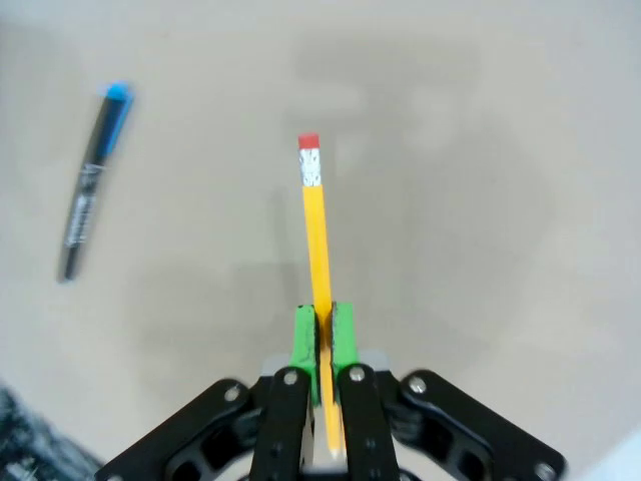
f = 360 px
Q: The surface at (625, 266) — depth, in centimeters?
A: 16.6 centimeters
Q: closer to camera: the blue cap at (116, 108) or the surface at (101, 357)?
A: the blue cap at (116, 108)
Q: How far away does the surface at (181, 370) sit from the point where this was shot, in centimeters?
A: 21.8 centimeters
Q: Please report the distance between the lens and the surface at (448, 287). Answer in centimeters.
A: 18.0 centimeters
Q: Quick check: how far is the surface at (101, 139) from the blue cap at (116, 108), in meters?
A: 0.019 meters
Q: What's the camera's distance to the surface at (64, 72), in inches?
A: 5.8 inches
